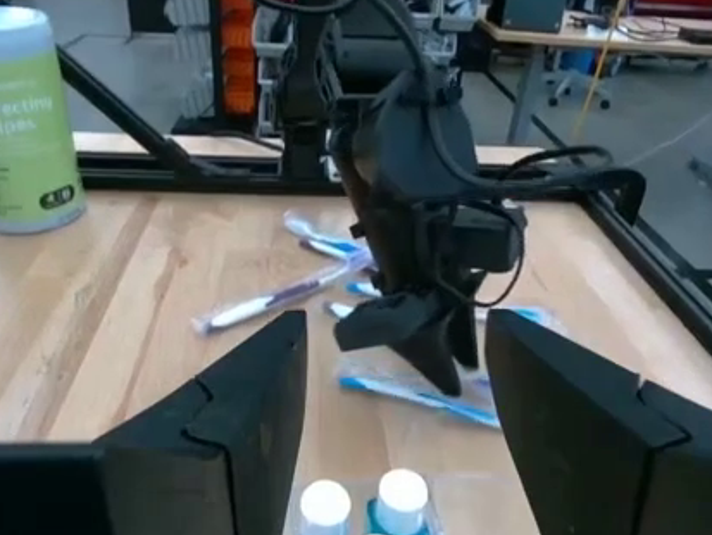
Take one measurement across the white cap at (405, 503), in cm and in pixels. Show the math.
Physical size ≈ 2.1 cm
Edges: (378, 500), (424, 506)
Size in pixels = √((424 − 378)² + (506 − 500)²) = 46 px
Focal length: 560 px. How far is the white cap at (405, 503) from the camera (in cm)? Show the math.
Distance from the camera = focal length × physical size ÷ size in pixels = 560 × 2.1 ÷ 46 = 25.6 cm
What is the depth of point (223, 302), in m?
0.509
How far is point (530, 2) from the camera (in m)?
2.085
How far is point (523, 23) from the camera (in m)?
2.117
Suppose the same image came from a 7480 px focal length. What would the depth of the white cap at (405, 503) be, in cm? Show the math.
Distance from the camera = focal length × physical size ÷ size in pixels = 7480 × 2.1 ÷ 46 = 341.5 cm
